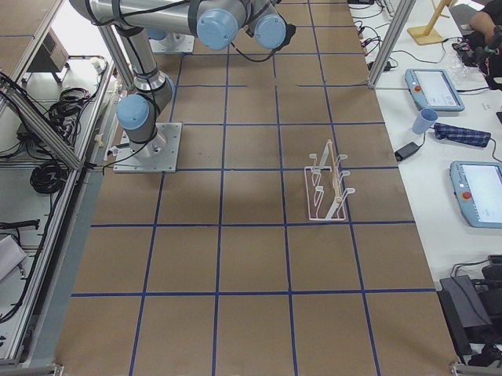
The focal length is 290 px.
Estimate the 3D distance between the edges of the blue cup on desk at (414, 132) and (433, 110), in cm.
12.4
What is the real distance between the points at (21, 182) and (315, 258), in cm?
197.2
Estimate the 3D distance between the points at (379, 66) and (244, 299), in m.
1.15
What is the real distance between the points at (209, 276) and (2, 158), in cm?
193.0
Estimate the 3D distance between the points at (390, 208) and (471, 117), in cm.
76.7
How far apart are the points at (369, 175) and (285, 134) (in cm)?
38.9
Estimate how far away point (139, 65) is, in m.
0.98
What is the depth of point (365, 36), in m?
1.73
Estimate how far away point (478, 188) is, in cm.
118.5
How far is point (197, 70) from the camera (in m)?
1.48
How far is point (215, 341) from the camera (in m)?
0.88
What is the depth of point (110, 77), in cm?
243.2
